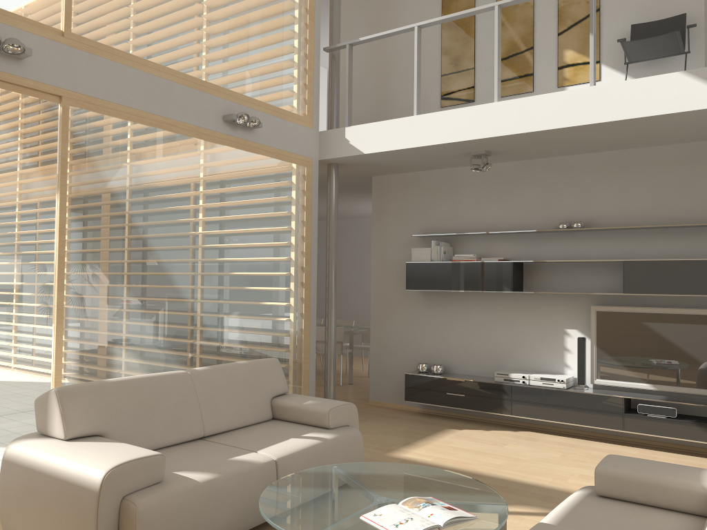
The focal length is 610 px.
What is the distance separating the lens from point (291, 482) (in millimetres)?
3211

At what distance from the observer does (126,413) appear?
3.48 m

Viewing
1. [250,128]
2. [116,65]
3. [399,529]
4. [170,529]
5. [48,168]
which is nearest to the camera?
[399,529]

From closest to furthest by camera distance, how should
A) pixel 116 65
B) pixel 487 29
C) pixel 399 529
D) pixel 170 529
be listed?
1. pixel 399 529
2. pixel 170 529
3. pixel 116 65
4. pixel 487 29

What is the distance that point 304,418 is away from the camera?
14.0ft

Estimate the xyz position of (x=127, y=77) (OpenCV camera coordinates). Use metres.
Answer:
(-1.66, -1.38, 4.51)

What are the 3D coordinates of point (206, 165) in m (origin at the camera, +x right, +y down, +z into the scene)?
(-1.23, -0.83, 5.13)

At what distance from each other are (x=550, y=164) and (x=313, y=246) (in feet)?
8.27

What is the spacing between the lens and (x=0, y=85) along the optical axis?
380cm

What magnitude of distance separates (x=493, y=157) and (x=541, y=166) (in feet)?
1.62

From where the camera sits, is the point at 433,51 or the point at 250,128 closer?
the point at 250,128

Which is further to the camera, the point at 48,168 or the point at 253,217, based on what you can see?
the point at 253,217

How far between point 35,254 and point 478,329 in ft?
14.0

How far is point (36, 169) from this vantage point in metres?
3.98

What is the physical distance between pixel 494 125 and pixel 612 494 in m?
3.33

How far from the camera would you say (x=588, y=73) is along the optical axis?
5.91 metres

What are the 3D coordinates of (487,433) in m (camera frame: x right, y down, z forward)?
(1.28, 1.61, 5.85)

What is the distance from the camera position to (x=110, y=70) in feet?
14.4

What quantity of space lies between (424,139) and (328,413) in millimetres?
2770

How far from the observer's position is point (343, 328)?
8515 mm

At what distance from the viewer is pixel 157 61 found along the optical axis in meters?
4.74

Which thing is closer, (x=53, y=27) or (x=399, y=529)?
(x=399, y=529)

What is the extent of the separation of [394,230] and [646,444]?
3354 millimetres
